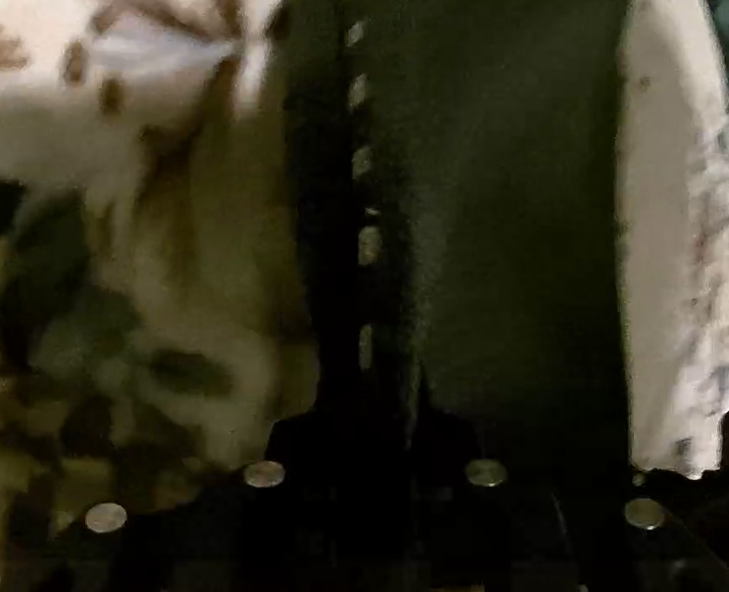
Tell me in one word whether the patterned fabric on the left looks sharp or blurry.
Blurry

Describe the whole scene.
A dark green piece of what looks like fabric fills the middle of a dim view, with a column of small pale marks along its left side. Blurry cream, brown and green patterned material lies to the left, and a pale strip beside mottled material is on the right. Black gripper parts with round silver fasteners run along the bottom.

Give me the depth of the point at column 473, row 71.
Around 18.8 cm.

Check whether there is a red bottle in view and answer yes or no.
No, there is no red bottle in view.

